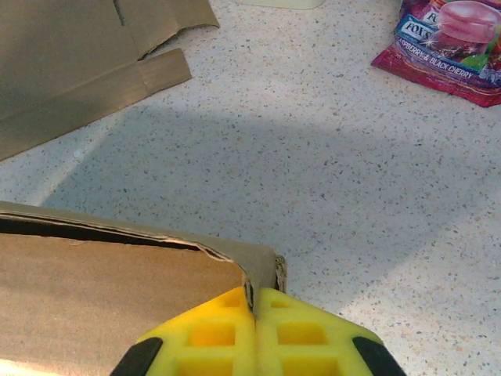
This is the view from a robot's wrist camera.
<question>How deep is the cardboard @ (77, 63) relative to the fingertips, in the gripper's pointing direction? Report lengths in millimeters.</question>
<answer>302 mm ahead.</answer>
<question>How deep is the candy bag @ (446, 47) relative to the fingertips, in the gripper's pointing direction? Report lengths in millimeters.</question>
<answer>226 mm ahead.</answer>
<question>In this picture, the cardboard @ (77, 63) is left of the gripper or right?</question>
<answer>left</answer>
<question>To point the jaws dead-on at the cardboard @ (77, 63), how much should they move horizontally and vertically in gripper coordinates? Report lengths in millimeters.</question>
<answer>Shift 200 mm to the left and 50 mm up.</answer>
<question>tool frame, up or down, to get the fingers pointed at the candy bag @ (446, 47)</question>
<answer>Shift up.</answer>
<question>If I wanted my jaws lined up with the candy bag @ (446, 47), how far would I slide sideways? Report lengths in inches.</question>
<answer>I'd say 6.6 in to the right.</answer>
